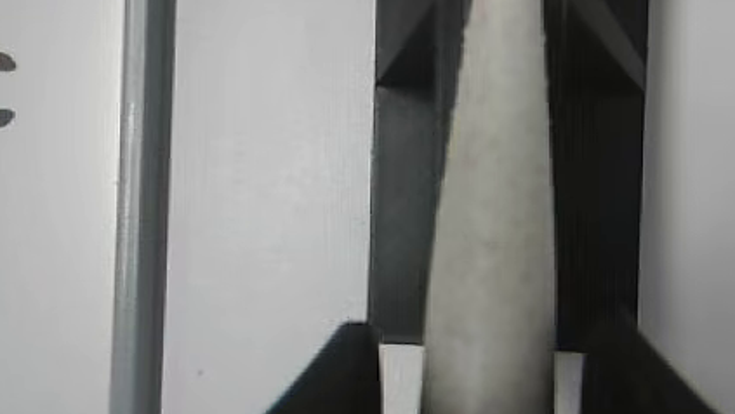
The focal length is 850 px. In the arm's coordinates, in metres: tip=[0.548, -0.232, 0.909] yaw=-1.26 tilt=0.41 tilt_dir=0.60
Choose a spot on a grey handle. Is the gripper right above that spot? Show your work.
Grey handle: at (489, 261)
Spot straight below the gripper: (483, 389)
Gap right in the image: about 0.002 m
Gap up in the image: about 0.019 m
Image right, in the arm's axes = (cos(yaw), sin(yaw)) = (cos(-1.26), sin(-1.26)) = (0.306, -0.952)
Image up, in the arm's axes = (-sin(yaw), cos(yaw)) = (0.952, 0.306)
Move = gap right * image right + gap up * image up = 0.002 * (0.306, -0.952) + 0.019 * (0.952, 0.306) = (0.019, 0.004) m
New position = tip + move = (0.548, -0.232) + (0.019, 0.004) = (0.567, -0.228) m
Distance to move = sqrt(0.019^2 + 0.004^2) = 0.019 m
Lined up (within 0.02 m)? 0.019 < 0.02, so yes
